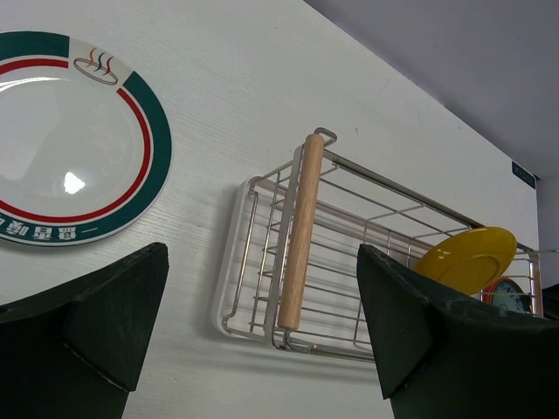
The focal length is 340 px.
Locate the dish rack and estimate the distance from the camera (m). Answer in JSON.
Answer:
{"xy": [349, 262], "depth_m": 0.479}

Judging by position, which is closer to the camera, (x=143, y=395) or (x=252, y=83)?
(x=143, y=395)

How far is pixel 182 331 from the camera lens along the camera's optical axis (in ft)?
1.17

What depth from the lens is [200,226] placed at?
0.39 meters

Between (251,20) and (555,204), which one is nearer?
(251,20)

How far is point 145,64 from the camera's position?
0.39 meters

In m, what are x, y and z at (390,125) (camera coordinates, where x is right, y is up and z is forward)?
(0.205, 0.152, 0.593)

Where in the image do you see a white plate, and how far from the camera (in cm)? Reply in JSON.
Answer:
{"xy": [61, 148], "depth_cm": 32.1}

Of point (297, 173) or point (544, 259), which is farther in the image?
point (544, 259)

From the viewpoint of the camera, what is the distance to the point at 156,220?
0.36 metres

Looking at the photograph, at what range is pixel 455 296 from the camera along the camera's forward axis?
0.287ft

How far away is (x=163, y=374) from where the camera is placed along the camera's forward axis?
341mm

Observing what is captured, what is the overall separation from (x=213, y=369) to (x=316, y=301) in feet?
0.50

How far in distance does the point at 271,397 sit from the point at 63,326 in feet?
1.22

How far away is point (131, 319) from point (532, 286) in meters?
0.54

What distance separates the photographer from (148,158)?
0.35 metres

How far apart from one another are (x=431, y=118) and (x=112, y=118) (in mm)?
575

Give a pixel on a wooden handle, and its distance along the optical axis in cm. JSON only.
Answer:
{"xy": [301, 231], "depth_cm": 23.8}

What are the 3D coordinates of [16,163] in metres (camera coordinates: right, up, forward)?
(-0.228, 0.044, 0.301)

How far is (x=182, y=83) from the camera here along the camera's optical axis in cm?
40.9
